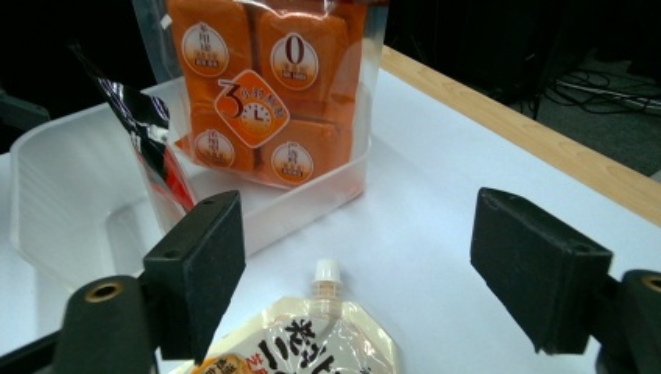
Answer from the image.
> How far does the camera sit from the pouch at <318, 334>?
8.2 inches
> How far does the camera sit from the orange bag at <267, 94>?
9.9 inches
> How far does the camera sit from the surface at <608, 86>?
61.8 inches
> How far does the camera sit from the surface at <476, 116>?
15.4 inches
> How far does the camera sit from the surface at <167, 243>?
2.7 inches
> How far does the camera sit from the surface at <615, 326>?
2.4 inches
